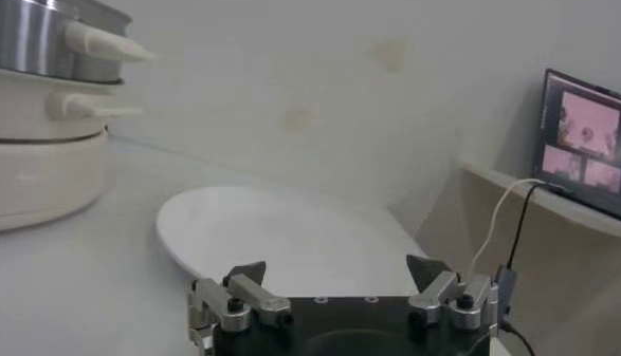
[request] Is the steamer near (34,111) in front of the surface at (385,92), as seen from the camera? Answer yes or no.
[reply] yes
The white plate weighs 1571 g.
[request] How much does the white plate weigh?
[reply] 1571 g
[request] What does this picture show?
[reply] A robot gripper is in front of a white plate, with stacked cookware on the left and a lit screen on the right.
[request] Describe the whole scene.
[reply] A white plate sits on a pale surface in front of a dark robot gripper with two open jaws. On the left is a stack of cream and metal cookware with light handles. On the right, a screen showing pinkish images stands on a ledge, with cables hanging near it.
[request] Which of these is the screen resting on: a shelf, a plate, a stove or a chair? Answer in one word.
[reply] Shelf
